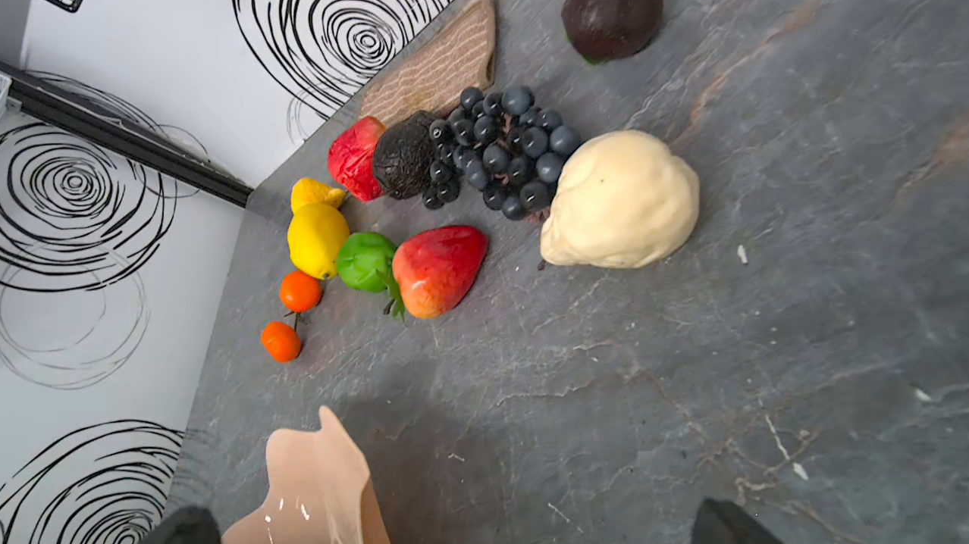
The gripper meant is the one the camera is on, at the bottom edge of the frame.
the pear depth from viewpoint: 23.9 cm
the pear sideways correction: Right 8.1 cm
